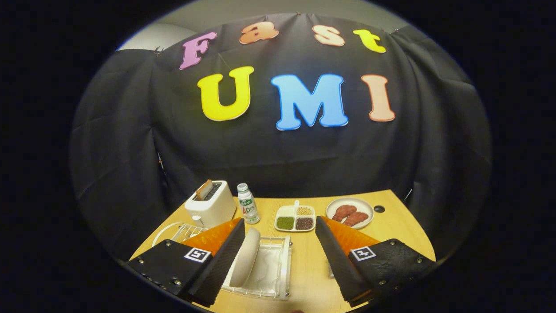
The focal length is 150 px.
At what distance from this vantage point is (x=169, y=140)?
27.73 inches

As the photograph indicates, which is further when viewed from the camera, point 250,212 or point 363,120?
point 363,120

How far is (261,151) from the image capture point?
69.0 centimetres

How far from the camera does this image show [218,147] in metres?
0.700

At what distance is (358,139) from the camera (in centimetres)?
62.8

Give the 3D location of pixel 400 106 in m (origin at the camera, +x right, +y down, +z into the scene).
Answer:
(0.655, -0.321, 0.530)

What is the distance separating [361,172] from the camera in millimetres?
678

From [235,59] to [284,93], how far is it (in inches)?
13.34

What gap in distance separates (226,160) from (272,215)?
39.0cm

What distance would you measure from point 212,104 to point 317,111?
50.2 cm

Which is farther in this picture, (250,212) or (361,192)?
(361,192)

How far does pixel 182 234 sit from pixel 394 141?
1132 mm

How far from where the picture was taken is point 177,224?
1.549 ft

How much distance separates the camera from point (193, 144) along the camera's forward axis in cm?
70.3

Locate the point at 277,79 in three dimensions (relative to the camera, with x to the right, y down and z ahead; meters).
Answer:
(-0.007, -0.400, 0.575)

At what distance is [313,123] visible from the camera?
2.061ft

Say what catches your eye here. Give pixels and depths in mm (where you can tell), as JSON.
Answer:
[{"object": "dish rack", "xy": [278, 263], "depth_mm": 304}, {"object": "wooden table", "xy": [312, 271]}]

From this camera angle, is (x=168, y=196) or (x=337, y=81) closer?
(x=337, y=81)
